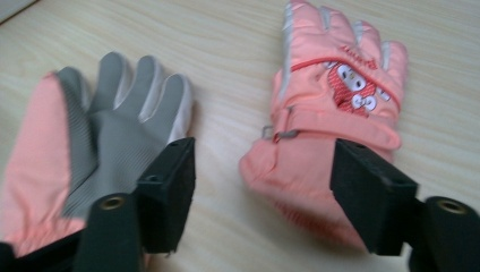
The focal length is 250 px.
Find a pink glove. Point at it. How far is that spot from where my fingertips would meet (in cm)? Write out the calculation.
Where the fingertips would meet: at (259, 150), depth ≈ 11.2 cm
Pink glove: at (339, 81), depth ≈ 16.5 cm
Forward = object depth − fingertip depth = 16.5 − 11.2 = 5.3 cm
Right of the fingertips ≈ 5.8 cm
Down from the fingertips ≈ -4.3 cm
Distance = √(forward² + right² + down²) = √(5.3² + 5.8² + (-4.3)²) = 9.0 cm
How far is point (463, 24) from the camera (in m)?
0.233
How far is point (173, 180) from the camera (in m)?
0.071
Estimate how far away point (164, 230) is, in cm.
6.9
